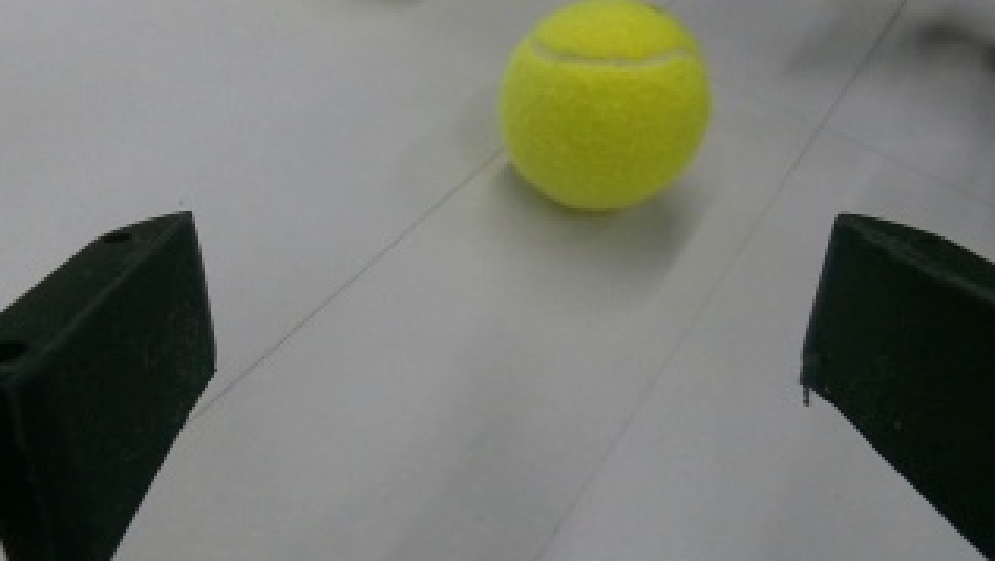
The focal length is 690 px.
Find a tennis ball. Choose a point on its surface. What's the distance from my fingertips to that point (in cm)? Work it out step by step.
Where the fingertips would meet: pixel (495, 276), depth ≈ 10.8 cm
Tennis ball: pixel (606, 92), depth ≈ 19.3 cm
Ahead = object depth - fingertip depth = 19.3 - 10.8 = 8.5 cm
Right of the fingertips ≈ 3.5 cm
Down from the fingertips ≈ -5.6 cm
Distance = sqrt(ahead^2 + right^2 + down^2) = sqrt(8.5^2 + 3.5^2 + (-5.6)^2) = 10.8 cm
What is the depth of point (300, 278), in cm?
21.1
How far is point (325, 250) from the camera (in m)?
0.22
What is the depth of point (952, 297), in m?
0.07
